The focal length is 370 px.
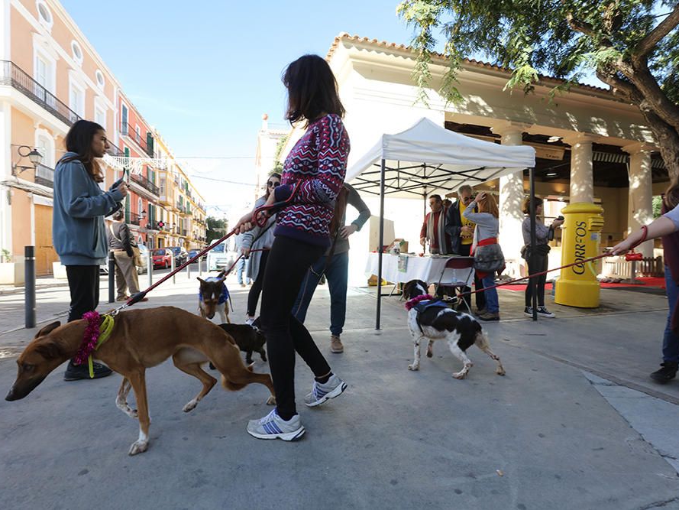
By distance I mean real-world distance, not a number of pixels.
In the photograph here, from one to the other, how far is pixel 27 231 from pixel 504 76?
67.5ft

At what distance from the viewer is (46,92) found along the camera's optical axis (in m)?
18.3

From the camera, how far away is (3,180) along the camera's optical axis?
15.4 m

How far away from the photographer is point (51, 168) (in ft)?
60.3

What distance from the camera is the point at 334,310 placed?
373 cm

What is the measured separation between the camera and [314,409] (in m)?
2.38

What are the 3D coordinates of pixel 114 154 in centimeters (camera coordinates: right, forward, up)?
(-1650, 2743, 740)

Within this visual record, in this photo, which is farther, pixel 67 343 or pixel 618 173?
pixel 618 173

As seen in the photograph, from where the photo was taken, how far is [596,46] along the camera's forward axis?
7.48 m

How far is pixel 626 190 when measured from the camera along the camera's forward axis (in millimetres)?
18637

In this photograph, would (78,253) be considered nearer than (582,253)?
Yes

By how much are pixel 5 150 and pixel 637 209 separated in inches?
961

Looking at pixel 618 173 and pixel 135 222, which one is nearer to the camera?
pixel 618 173

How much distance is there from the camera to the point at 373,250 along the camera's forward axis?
936 cm

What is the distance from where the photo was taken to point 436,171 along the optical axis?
7.64m

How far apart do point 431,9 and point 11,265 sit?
533 inches

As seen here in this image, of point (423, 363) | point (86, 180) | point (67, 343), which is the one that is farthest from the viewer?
point (423, 363)

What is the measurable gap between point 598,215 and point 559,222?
1083 millimetres

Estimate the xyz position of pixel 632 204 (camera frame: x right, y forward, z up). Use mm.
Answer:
(9936, 12739, 1705)

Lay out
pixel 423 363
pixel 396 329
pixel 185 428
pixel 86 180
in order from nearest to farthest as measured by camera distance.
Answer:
pixel 185 428 → pixel 86 180 → pixel 423 363 → pixel 396 329

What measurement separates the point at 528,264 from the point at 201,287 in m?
4.64

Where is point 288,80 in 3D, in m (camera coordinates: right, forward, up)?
(-0.29, 2.10, 0.98)

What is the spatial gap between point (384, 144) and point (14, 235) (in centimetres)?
1849
